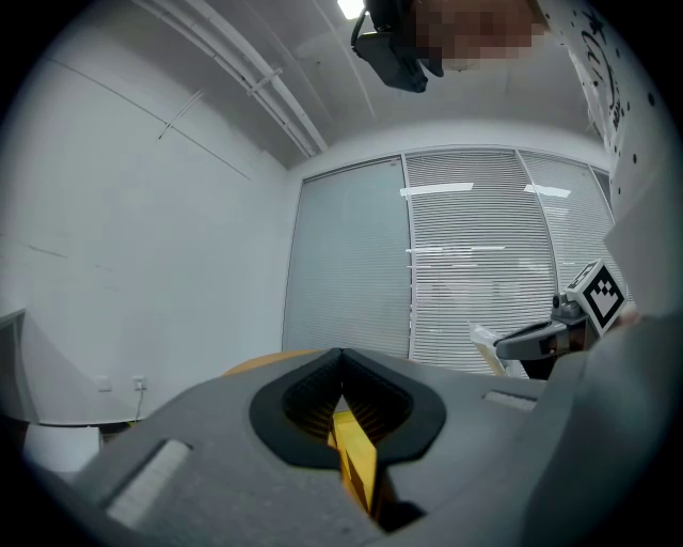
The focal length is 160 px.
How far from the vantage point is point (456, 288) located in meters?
0.850

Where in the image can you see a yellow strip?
(355, 458)

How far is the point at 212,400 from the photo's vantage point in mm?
51

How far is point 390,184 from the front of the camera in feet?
3.665

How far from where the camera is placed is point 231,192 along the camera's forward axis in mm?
1192

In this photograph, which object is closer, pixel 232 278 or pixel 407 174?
pixel 407 174

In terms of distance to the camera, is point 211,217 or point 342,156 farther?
point 342,156

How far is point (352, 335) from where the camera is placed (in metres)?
1.052

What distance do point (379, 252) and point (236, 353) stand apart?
1.457m

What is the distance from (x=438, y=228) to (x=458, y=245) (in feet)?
0.556

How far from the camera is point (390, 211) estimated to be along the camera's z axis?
1.085 meters

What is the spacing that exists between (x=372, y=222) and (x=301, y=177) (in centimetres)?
95.7

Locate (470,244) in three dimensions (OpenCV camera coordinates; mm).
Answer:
(803, -169, 850)

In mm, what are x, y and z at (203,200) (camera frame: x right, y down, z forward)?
(-1086, -554, 972)

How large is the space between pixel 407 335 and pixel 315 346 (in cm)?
66.9

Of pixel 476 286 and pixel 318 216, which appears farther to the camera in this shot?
pixel 318 216

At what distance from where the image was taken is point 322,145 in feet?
4.786

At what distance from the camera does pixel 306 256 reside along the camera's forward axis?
1.301 meters
